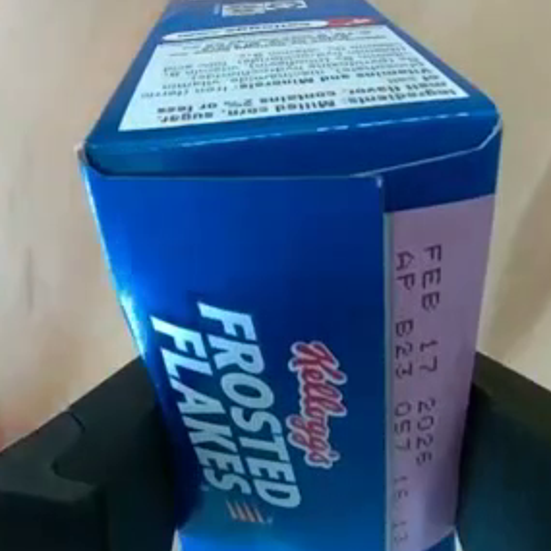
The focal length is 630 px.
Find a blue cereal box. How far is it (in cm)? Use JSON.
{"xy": [290, 151], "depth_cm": 5.7}
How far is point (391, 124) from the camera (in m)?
0.057
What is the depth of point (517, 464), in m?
0.073
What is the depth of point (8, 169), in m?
0.195
